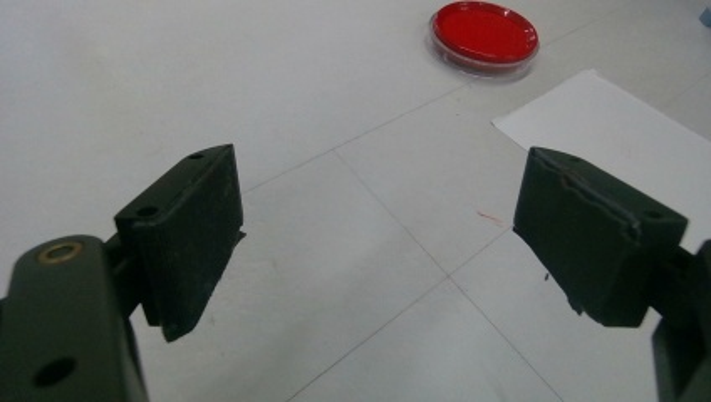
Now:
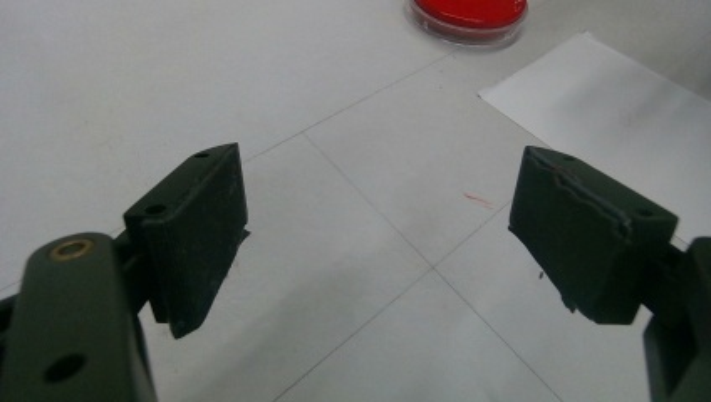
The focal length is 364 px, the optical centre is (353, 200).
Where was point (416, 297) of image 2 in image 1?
[433, 301]
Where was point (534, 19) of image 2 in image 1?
[544, 55]
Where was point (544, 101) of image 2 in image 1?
[551, 131]
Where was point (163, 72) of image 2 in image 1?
[208, 91]
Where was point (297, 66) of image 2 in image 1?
[328, 90]
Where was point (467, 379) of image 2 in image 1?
[477, 375]
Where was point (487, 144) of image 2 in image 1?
[499, 168]
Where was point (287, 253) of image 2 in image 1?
[319, 257]
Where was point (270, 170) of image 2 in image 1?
[304, 182]
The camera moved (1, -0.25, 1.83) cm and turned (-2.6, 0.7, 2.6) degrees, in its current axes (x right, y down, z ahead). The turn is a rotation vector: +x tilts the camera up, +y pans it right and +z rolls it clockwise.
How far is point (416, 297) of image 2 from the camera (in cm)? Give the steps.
Match in image 1: (433, 301)
Lens distortion: small
Without the rotation = (433, 301) rotated by (2.6, -0.7, -2.6) degrees = (432, 280)
Parallax in y = 280 - 297 = -17 px
Pixels from centre = 280 - 200 = 80 px
Depth = (focal length × move down - pixels from centre × move ahead) / parallax = (364 × (-0.25) - 80 × 1.83) / (-17) = (-91 - 146.4) / (-17) = -237.4 / (-17) = 14.0 cm
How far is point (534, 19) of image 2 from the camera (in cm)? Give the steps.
Match in image 1: (544, 55)
Lens distortion: small
Without the rotation = (544, 55) rotated by (2.6, -0.7, -2.6) degrees = (535, 28)
Parallax in y = 28 - 19 = 9 px, too small to triangulate
Estimated depth ≈ 25.0 cm
